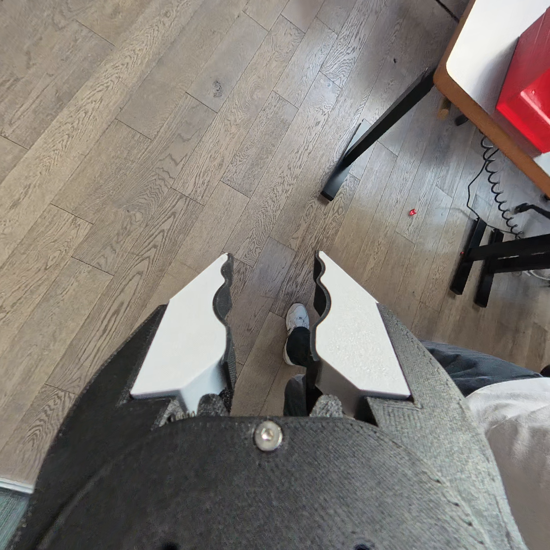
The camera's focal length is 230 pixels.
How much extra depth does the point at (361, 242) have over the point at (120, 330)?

376mm

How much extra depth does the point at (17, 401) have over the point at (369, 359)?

753mm

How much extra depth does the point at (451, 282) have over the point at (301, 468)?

1430mm

